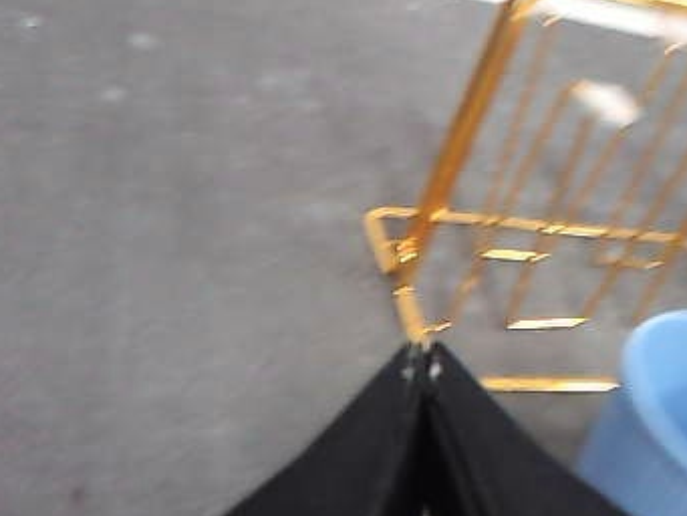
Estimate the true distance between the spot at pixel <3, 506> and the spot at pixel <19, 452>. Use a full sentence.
Between the spot at pixel <3, 506> and the spot at pixel <19, 452>, the distance is 22mm.
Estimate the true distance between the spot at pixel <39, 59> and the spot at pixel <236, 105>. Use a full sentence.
Between the spot at pixel <39, 59> and the spot at pixel <236, 105>, the distance is 112mm.
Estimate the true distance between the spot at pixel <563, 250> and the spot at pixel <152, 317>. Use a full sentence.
Between the spot at pixel <563, 250> and the spot at pixel <152, 317>, the distance is 246mm.
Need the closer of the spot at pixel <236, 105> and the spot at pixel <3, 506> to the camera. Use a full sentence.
Out of the spot at pixel <236, 105> and the spot at pixel <3, 506>, closest to the camera is the spot at pixel <3, 506>.
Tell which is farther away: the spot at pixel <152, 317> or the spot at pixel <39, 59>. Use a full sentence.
As for the spot at pixel <152, 317> and the spot at pixel <39, 59>, the farther away is the spot at pixel <39, 59>.
